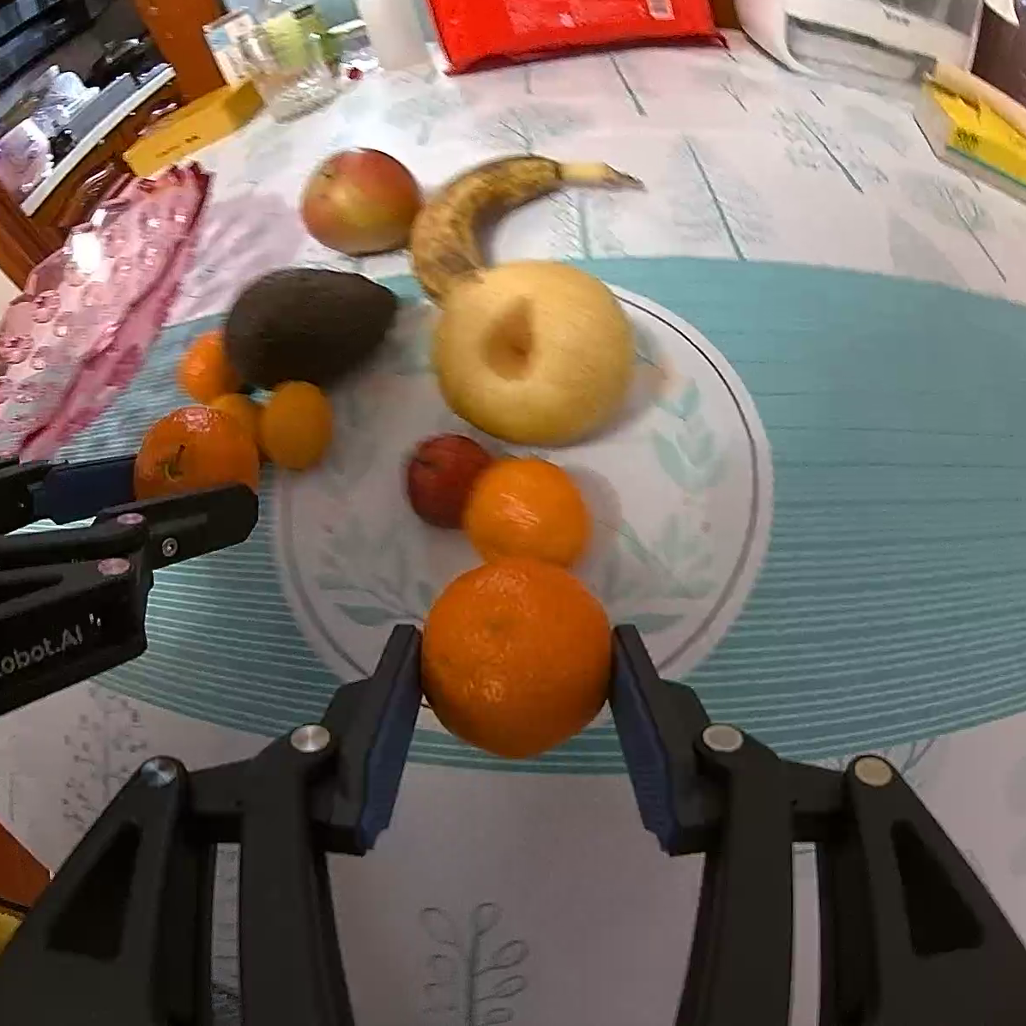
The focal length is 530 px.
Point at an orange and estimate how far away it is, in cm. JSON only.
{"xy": [519, 640], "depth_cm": 10.0}
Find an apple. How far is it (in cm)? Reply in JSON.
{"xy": [362, 199], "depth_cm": 23.0}
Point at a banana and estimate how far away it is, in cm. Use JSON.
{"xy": [448, 256], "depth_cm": 22.2}
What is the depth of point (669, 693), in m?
0.086
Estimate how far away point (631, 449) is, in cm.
19.7
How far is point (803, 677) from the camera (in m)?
0.153
